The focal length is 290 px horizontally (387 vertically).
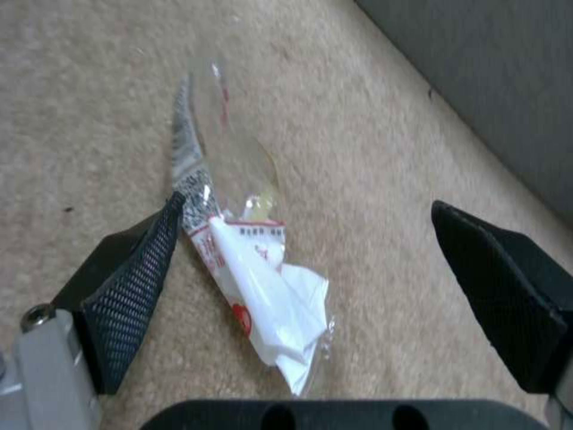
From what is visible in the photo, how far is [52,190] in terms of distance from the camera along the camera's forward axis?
4.92 inches

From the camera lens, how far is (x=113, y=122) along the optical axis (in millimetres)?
151

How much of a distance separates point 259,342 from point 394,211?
0.18 metres

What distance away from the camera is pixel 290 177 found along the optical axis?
8.14 inches

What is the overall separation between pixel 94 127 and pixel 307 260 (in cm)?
13.0

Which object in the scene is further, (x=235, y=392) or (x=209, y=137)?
(x=209, y=137)

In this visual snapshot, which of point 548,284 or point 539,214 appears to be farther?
point 539,214

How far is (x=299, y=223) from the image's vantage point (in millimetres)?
196

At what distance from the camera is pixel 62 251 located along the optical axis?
0.12m

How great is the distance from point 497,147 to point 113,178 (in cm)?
52.4

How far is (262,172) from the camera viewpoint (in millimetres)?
194

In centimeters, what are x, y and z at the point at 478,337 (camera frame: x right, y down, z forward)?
(17.0, 8.3, 25.5)

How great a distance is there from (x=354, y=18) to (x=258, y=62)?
0.662 ft

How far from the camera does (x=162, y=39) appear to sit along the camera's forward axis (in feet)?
0.63

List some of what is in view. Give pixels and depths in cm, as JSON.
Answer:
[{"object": "red-and-white wrapper", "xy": [262, 286], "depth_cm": 12.5}]

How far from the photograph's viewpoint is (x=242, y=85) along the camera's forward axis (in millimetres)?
216

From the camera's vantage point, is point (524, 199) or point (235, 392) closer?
point (235, 392)

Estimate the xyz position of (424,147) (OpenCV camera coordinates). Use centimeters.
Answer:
(16.4, -5.9, 34.5)
